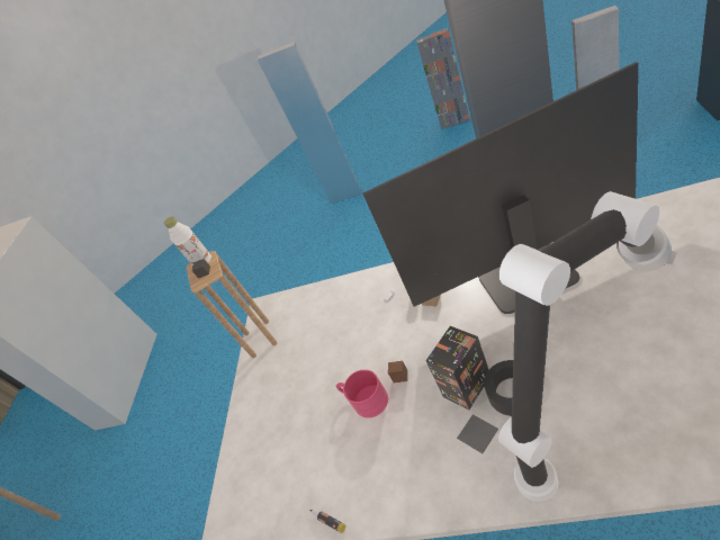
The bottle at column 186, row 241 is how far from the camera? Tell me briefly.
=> It's 50.6 inches away.
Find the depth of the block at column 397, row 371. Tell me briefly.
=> Depth: 48.4 inches.
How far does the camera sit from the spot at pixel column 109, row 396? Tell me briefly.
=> It's roughly 96.9 inches from the lens.
